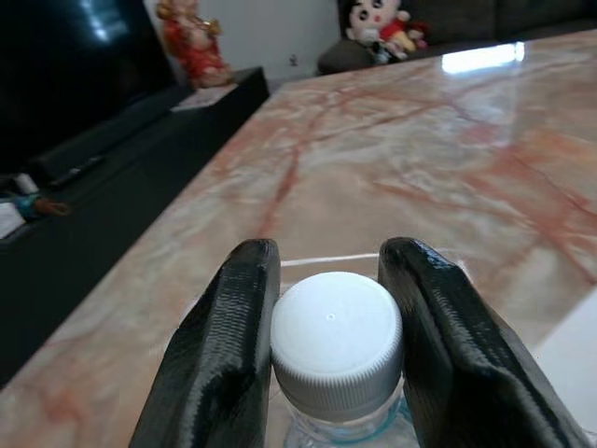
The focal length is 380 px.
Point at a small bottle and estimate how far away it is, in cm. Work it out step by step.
Location: (337, 322)
Edges: (275, 372), (402, 355)
Span in pixels = √((402 − 275)² + (372 − 355)²) = 128 px
True span ≈ 2.6 cm
Distance from the camera = focal length × true span / span in pixels = 380 × 2.6 / 128 = 7.7 cm
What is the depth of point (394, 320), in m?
0.08
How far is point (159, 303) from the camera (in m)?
0.31
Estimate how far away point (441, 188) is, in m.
0.35
